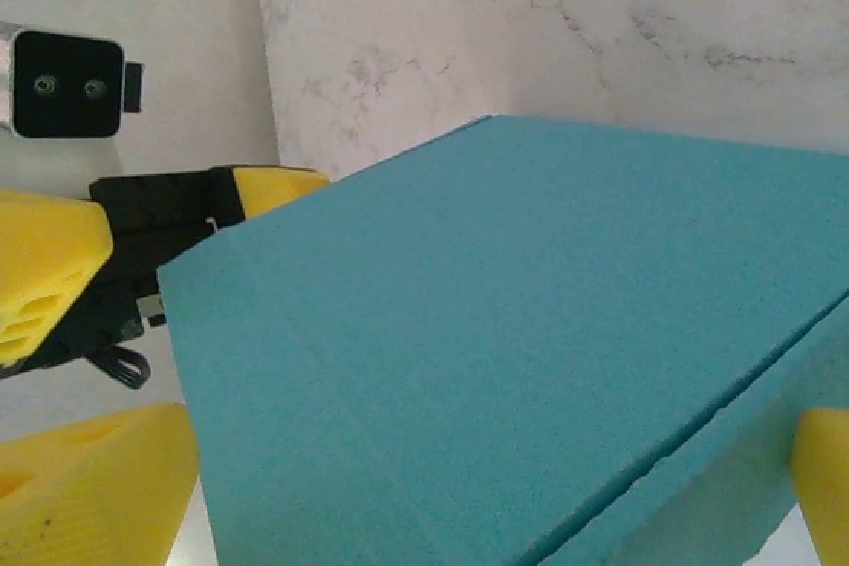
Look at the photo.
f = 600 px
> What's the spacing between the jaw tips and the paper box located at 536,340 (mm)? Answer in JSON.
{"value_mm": 21}
